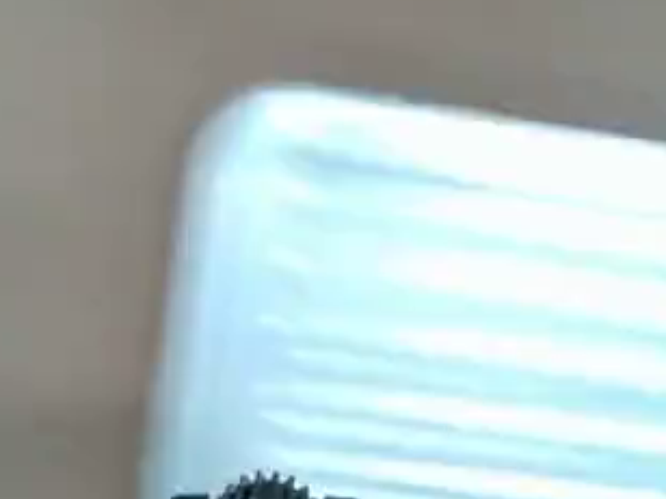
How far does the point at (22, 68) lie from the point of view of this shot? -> 232 mm
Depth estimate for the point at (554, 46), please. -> 245 mm
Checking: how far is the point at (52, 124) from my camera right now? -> 234 mm
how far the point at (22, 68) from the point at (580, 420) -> 189 mm
